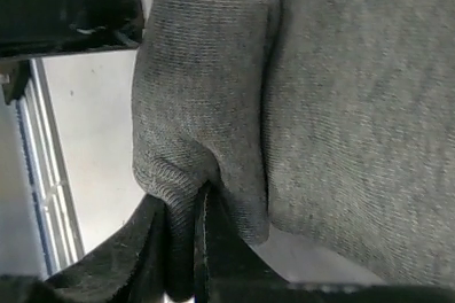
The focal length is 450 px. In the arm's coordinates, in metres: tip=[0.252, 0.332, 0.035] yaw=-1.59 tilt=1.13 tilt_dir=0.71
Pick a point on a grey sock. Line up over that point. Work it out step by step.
Grey sock: pixel (204, 96)
Going straight down, the gripper lands at: (243, 186)
Offset right in the image ≈ 0.017 m (measured in the arm's xy plane; from this camera angle, the point appears left of the landing spot)
Offset up in the image ≈ 0.033 m
Image right, in the arm's axes = (cos(yaw), sin(yaw)) = (cos(-1.59), sin(-1.59)) = (-0.019, -1.000)
Image up, in the arm's axes = (-sin(yaw), cos(yaw)) = (1.000, -0.019)
Move = offset right × image right + offset up × image up = 0.017 × (-0.019, -1.000) + 0.033 × (1.000, -0.019) = (0.033, -0.018) m
Target = tip + move = (0.252, 0.332) + (0.033, -0.018) = (0.285, 0.314) m
Distance to move = √(0.033² + (-0.018)²) = 0.038 m
Lined up to begin with (within 0.02 m)? 0.038 ≥ 0.02, so no
